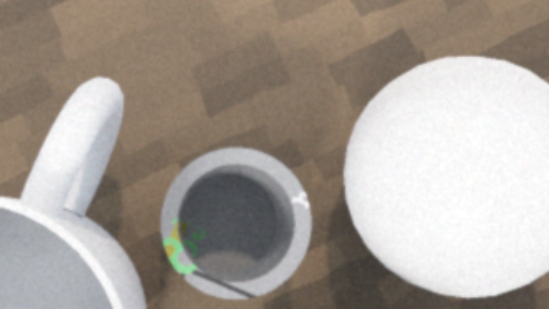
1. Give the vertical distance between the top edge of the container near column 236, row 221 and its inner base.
3 cm
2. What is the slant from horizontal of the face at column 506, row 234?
27 degrees
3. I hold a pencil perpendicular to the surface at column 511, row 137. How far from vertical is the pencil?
11 degrees
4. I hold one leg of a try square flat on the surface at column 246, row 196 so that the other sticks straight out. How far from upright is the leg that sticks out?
0 degrees
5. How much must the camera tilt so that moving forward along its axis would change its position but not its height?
82 degrees
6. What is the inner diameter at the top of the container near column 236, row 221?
3 cm
